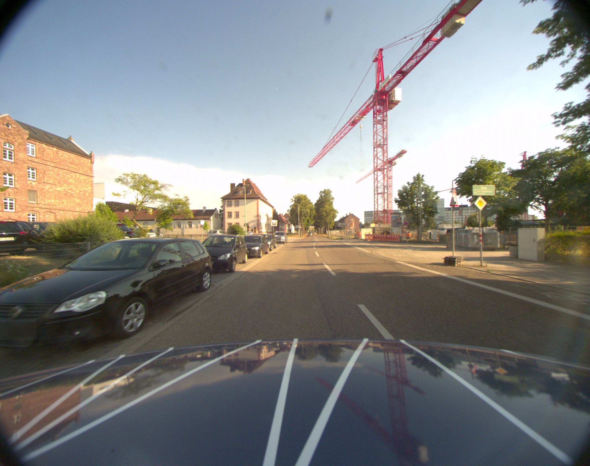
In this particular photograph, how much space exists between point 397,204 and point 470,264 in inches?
863

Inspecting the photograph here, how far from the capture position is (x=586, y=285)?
5913mm

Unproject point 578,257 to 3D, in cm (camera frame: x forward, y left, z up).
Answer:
(810, -1102, -86)

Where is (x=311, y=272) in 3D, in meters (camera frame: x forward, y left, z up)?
(8.60, -0.62, -1.52)

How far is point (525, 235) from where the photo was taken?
940 centimetres

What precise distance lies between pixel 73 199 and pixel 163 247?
178 feet

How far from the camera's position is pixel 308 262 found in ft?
37.4

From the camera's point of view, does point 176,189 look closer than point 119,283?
No

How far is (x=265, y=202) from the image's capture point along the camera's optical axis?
6873 centimetres

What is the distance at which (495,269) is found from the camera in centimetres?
831

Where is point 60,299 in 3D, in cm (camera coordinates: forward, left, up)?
(263, 300, -82)

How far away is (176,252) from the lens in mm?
4501

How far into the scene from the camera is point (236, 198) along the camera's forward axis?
61.2 meters

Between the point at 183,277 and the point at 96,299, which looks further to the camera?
the point at 183,277

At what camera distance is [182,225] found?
62889 mm

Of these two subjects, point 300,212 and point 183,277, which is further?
point 300,212

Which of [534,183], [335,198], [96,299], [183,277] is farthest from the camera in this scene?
[335,198]

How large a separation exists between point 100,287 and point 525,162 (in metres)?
37.1

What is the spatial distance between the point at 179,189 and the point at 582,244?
839 inches

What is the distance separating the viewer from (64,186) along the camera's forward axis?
38.6m

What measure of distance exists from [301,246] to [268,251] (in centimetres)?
826

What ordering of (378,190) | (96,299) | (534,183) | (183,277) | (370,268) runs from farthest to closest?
(378,190) > (534,183) > (370,268) > (183,277) > (96,299)

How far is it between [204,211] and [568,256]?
69.4 meters
